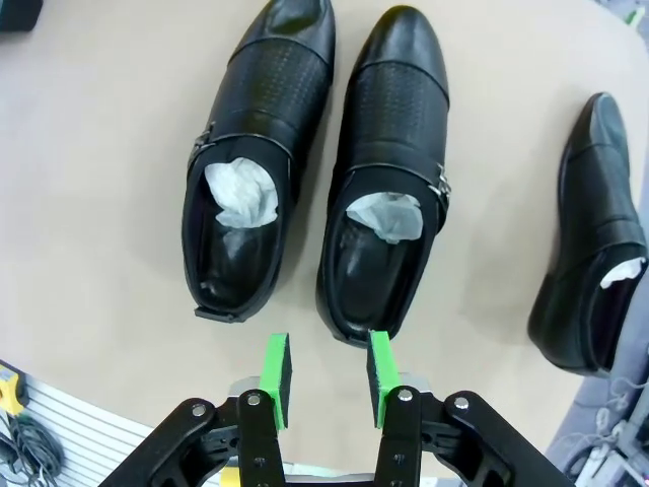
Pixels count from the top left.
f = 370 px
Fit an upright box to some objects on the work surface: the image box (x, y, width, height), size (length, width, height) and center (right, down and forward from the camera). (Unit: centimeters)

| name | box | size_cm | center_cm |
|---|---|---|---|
| black leather shoe | [317, 6, 132, 340] | [25.1, 7.7, 9.6] | [4.8, -6.5, 25.9] |

